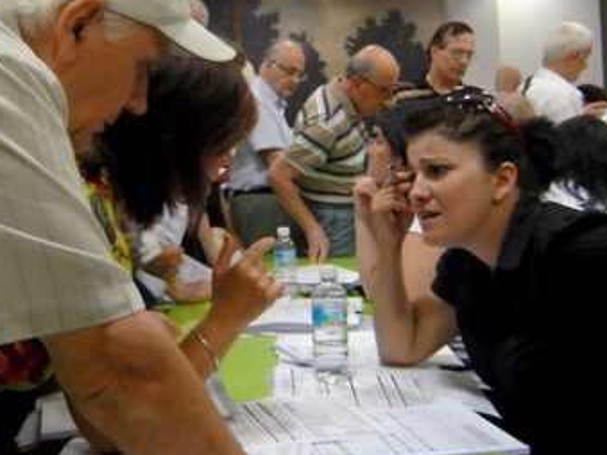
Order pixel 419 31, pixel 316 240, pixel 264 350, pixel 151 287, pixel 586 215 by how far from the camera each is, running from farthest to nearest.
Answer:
1. pixel 419 31
2. pixel 316 240
3. pixel 151 287
4. pixel 264 350
5. pixel 586 215

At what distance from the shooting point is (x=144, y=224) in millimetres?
1980

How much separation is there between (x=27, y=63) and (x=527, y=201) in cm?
115

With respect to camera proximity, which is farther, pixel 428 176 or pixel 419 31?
pixel 419 31

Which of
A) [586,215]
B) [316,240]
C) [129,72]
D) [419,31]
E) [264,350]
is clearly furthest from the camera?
[419,31]

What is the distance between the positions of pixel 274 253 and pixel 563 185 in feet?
3.60

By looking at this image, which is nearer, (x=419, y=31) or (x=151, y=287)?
(x=151, y=287)

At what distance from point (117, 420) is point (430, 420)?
0.65m

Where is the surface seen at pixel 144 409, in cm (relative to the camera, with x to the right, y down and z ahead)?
(-15, 18, 86)

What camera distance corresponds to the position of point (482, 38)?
8523 mm

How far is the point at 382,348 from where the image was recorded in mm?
1840

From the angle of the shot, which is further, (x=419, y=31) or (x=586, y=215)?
(x=419, y=31)

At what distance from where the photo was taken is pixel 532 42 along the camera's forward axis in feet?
27.9

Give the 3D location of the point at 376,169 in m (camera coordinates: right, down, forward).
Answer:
(0.21, -0.17, 2.54)

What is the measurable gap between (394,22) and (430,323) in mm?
7111

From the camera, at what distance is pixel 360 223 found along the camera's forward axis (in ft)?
8.29

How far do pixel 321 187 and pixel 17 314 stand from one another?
2.96 metres

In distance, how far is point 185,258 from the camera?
2.66 meters

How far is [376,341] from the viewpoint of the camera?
1.89m

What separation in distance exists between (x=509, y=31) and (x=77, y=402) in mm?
8148

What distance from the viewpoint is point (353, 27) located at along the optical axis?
841cm

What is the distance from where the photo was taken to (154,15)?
41.2 inches

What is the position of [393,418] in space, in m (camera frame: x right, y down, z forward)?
(0.14, 0.30, 1.40)
